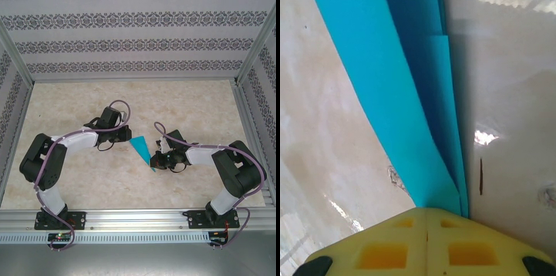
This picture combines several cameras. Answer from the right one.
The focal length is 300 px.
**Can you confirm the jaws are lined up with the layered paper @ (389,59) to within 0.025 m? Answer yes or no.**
no

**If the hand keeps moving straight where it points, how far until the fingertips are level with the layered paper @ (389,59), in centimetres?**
approx. 0.6 cm

